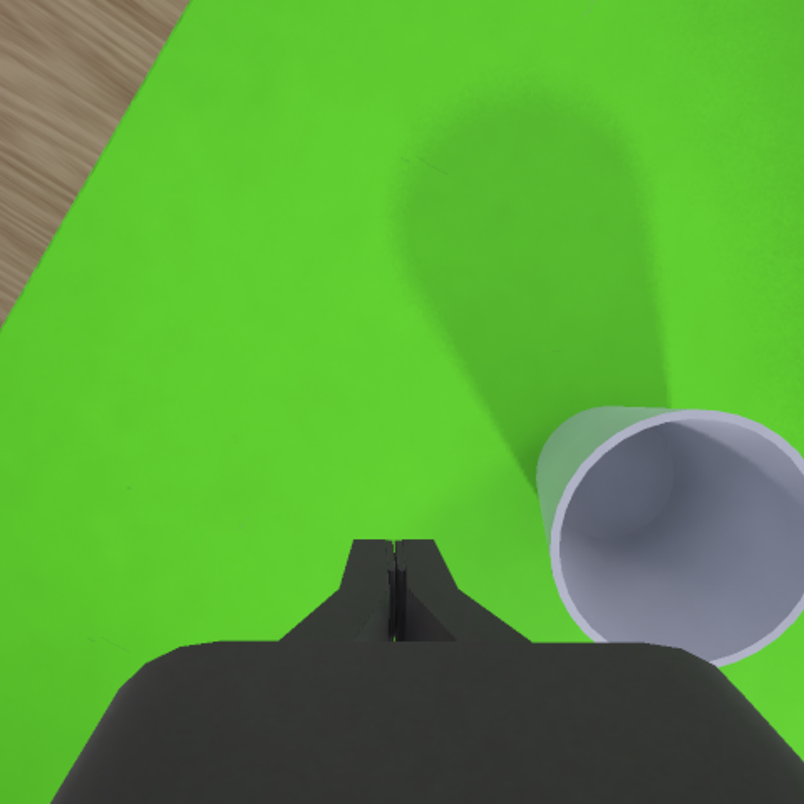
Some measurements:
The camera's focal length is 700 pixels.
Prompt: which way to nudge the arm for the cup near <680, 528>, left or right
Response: right

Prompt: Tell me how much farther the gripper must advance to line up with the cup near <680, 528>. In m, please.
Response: approx. 0.155 metres

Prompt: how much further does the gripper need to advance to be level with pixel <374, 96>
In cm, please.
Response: approx. 18.3 centimetres

